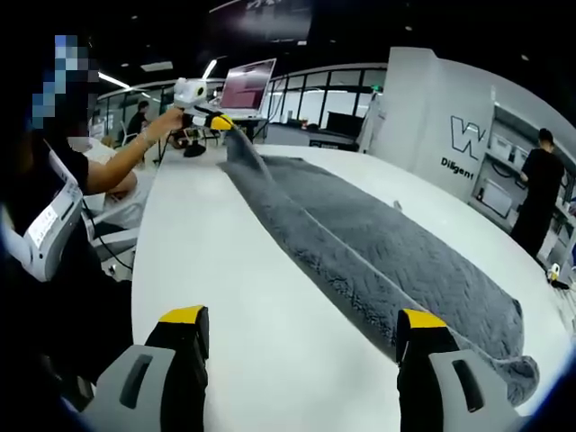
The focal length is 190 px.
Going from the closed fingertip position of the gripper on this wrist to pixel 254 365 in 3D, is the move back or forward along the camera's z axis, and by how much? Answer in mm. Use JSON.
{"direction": "back", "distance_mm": 28}

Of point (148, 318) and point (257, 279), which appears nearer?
point (148, 318)

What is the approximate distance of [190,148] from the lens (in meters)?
0.500

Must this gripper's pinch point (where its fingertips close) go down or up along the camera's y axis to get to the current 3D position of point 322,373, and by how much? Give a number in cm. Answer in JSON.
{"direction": "down", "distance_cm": 4.7}

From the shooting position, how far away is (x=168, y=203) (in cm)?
25.2

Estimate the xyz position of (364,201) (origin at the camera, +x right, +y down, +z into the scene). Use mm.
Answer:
(138, -48, 374)

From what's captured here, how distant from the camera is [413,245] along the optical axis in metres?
0.255

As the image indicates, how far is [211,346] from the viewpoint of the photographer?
0.103 m

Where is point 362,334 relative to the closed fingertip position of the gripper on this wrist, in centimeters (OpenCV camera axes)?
(4.1, 3.5, 0.3)

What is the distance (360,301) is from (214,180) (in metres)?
0.342

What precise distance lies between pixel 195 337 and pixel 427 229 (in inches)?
16.23

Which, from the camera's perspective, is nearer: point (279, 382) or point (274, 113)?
point (279, 382)

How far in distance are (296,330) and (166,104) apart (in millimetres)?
3757

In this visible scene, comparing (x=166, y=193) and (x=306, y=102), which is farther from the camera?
(x=306, y=102)

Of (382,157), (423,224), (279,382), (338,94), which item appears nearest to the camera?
(279,382)

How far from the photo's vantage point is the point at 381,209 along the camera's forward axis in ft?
1.163

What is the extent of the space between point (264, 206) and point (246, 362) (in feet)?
0.717

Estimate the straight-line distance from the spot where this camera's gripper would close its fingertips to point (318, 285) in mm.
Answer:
45

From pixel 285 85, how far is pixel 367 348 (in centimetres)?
657.3

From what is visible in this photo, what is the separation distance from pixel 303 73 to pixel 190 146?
5255mm

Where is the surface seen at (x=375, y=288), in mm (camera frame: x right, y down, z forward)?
(77, 64, 171)

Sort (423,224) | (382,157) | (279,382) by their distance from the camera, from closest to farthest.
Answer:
(279,382), (423,224), (382,157)

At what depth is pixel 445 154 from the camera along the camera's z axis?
184.2 cm

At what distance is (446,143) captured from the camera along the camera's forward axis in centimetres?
178.6

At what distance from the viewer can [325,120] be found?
13.431ft

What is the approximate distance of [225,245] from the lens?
0.654ft

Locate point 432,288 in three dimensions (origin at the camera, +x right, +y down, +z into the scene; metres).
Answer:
(0.161, 0.077, 0.177)
